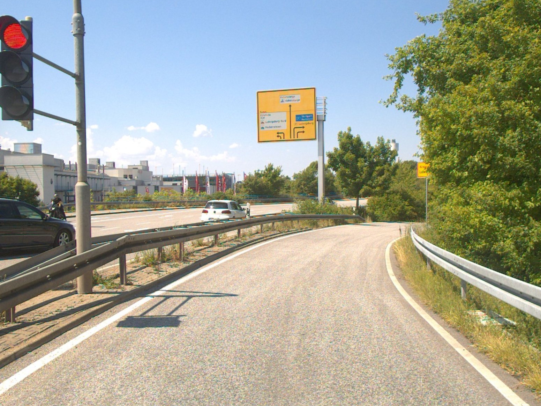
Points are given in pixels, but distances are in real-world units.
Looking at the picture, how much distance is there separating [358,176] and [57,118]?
41.4 m

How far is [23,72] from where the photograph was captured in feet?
21.5

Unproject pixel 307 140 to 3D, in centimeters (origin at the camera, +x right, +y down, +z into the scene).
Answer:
(259, -412, 3919)

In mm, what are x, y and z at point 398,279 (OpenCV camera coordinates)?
(2733, 1554, 12120)

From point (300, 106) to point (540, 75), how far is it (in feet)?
101

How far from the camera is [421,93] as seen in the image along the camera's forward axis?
13587 millimetres

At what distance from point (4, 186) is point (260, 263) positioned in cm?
4576

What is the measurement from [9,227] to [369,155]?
38606 millimetres

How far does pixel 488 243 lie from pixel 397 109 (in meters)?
5.75

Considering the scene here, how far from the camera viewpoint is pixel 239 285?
34.3 feet

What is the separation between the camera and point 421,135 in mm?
13689

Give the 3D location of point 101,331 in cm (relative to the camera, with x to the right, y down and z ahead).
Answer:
(-198, 143, 652)

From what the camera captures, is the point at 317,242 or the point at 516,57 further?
the point at 317,242

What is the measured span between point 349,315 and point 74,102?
5121 mm

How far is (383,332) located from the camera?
7019 millimetres

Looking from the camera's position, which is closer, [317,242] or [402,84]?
[402,84]

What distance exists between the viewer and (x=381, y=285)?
11198 millimetres

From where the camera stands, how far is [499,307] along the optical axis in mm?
7942

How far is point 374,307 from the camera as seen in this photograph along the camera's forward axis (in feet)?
28.5

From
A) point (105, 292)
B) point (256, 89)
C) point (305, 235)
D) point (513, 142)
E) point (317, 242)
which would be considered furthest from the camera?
point (256, 89)

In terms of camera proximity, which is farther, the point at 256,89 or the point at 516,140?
the point at 256,89

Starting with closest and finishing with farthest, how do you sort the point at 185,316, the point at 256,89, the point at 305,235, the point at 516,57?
the point at 185,316, the point at 516,57, the point at 305,235, the point at 256,89

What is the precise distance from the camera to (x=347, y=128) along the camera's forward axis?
5147cm
